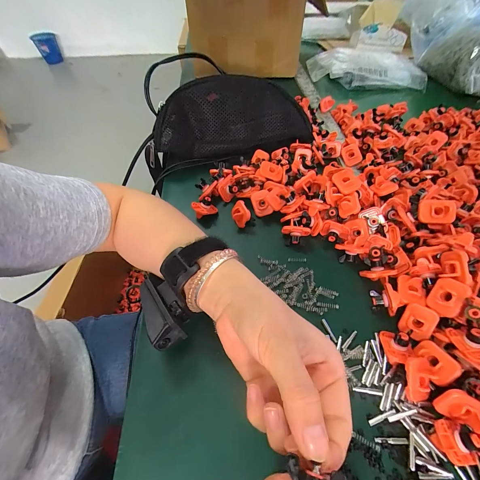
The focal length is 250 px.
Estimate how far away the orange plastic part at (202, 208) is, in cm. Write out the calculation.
Edges: (195, 215), (217, 208)
Real size ≈ 3.2 cm
Apparent size = sqrt((217 - 195)^2 + (215 - 208)^2) = 23 px
Depth = focal length * real size / apparent size = 250 * 3.2 / 23 = 34.8 cm
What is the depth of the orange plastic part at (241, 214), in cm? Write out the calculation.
Edges: (233, 205), (245, 225)
Real size ≈ 3.2 cm
Apparent size = sqrt((245 - 233)^2 + (225 - 205)^2) = 23 px
Depth = focal length * real size / apparent size = 250 * 3.2 / 23 = 34.8 cm
